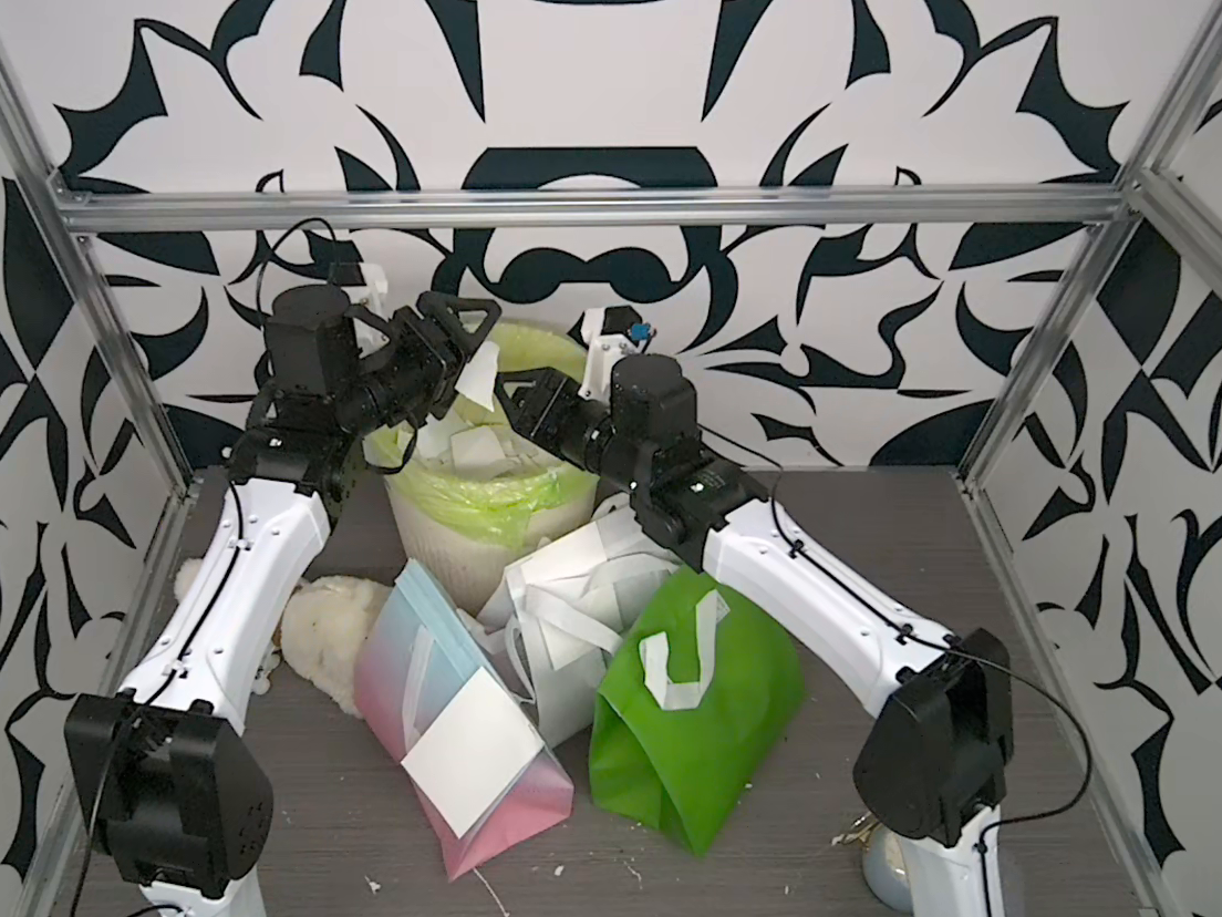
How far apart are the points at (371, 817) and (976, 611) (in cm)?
82.5
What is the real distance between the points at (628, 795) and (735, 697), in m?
0.155
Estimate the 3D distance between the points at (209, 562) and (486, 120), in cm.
61.3
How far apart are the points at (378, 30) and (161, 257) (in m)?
0.387
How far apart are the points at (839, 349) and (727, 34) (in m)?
0.448
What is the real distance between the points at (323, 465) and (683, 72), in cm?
59.6
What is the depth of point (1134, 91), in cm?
89.4
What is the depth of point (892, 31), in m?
0.839
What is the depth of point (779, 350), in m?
1.147
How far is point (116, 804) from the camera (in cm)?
48.7
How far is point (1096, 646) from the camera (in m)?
1.011
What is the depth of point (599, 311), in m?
0.772
